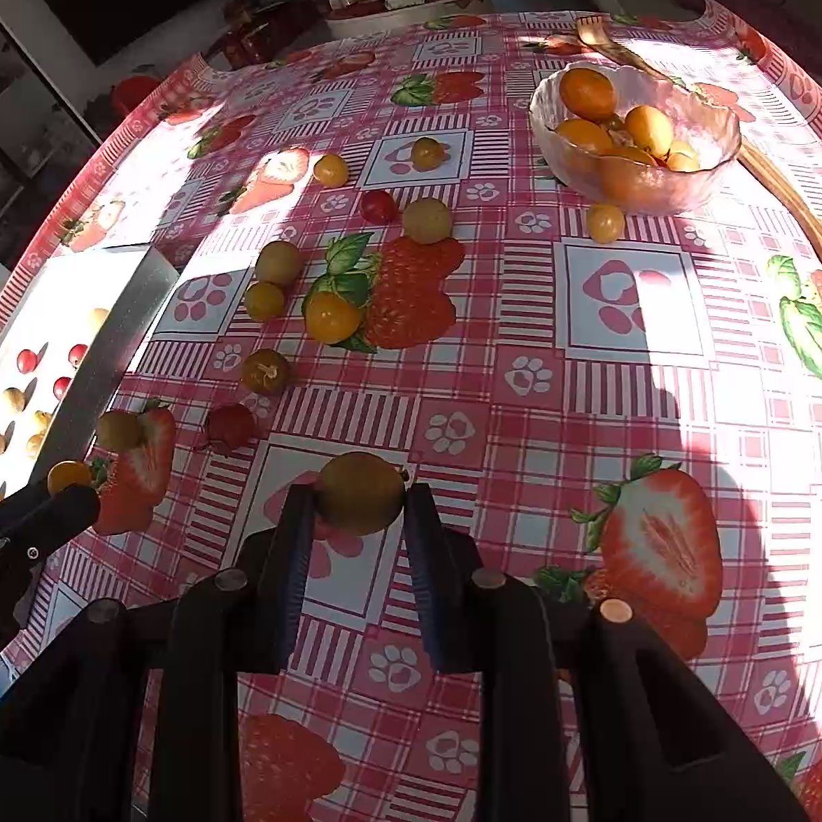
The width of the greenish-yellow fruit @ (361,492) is 25 millimeters.
